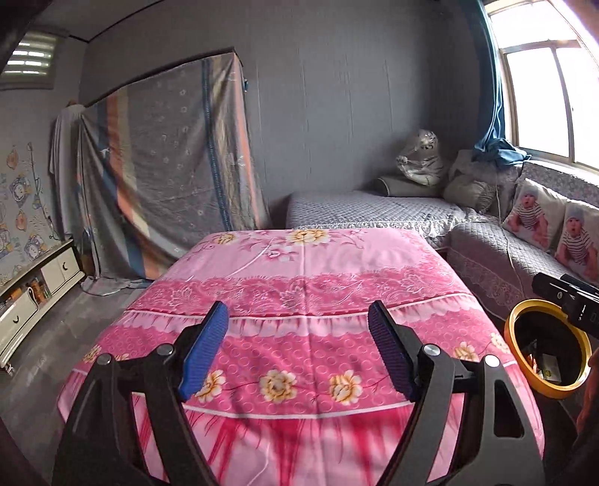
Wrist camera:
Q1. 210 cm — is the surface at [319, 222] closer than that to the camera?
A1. yes

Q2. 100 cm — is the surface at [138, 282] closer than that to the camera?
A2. no

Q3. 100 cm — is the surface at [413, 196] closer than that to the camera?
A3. no

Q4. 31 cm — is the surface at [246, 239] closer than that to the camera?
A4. no

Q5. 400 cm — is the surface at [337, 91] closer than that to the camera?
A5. yes

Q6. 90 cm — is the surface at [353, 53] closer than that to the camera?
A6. no

